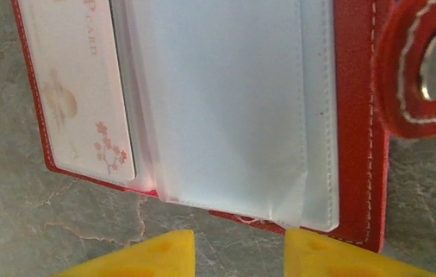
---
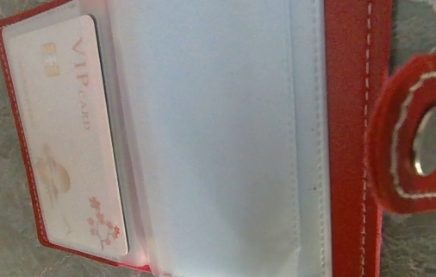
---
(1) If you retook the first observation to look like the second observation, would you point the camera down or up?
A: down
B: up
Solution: B
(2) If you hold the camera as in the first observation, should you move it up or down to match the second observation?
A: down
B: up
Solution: B
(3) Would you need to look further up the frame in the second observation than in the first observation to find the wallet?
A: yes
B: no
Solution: B
